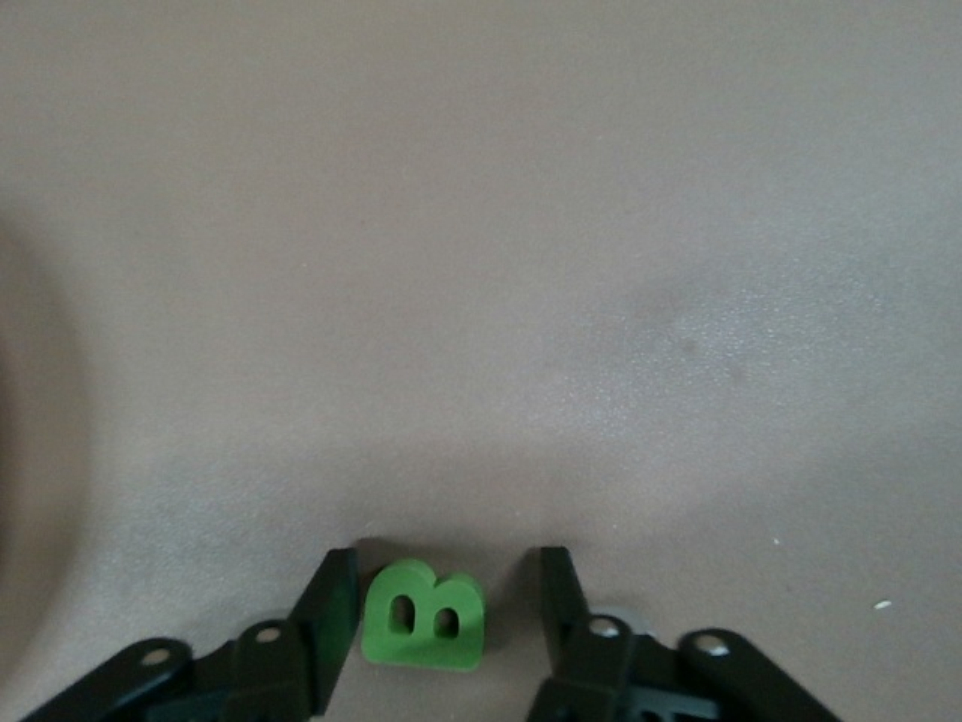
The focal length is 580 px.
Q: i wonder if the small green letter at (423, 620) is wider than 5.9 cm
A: No.
